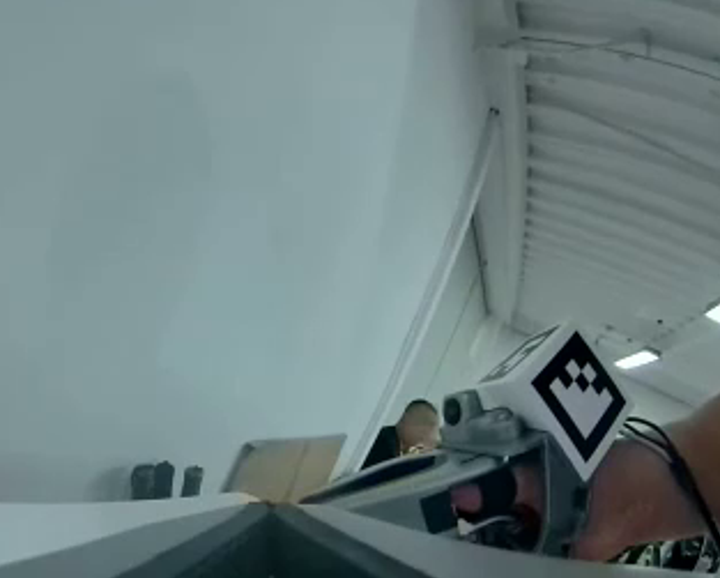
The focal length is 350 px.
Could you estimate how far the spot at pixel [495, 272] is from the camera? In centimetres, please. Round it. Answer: 368
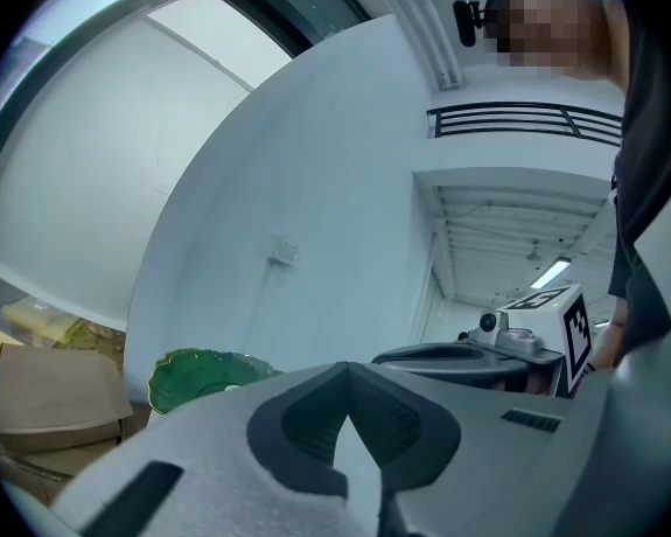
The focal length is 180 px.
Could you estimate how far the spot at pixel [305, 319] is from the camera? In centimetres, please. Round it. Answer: 72
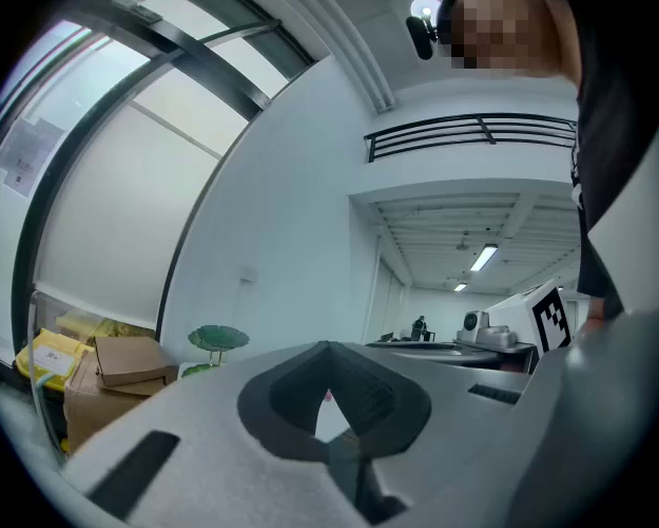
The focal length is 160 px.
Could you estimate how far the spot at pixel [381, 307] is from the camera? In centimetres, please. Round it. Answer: 357
